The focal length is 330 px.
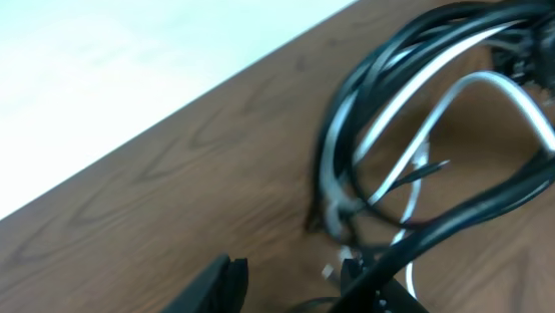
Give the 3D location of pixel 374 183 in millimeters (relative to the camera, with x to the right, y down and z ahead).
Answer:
(125, 34, 414)

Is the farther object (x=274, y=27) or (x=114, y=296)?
(x=274, y=27)

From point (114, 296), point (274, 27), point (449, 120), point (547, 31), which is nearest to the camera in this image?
point (547, 31)

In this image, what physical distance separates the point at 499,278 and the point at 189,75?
53.5 cm

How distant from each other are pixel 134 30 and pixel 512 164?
21.72 inches

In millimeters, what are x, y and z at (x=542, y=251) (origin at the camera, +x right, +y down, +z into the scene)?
(272, 97, 316)

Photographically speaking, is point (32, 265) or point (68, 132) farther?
point (68, 132)

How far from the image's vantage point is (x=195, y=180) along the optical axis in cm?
48.8

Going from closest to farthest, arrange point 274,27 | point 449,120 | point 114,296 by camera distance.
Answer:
point 114,296 → point 449,120 → point 274,27

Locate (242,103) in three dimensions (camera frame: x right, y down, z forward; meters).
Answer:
(-0.060, -0.092, 0.577)

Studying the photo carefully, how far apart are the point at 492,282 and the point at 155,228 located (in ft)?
1.322

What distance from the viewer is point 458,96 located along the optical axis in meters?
0.476

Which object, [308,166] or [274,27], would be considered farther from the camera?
[274,27]

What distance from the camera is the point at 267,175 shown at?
462mm

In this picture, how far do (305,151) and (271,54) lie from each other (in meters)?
0.275

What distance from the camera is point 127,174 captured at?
52.8 cm

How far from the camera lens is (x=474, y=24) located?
3.33 inches

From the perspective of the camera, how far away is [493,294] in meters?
0.303

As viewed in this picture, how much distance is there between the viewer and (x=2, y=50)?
42.2 centimetres

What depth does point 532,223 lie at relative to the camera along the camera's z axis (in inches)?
13.20

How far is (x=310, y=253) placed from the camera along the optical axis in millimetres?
374

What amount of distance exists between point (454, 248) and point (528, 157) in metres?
0.164

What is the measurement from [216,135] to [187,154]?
55 mm
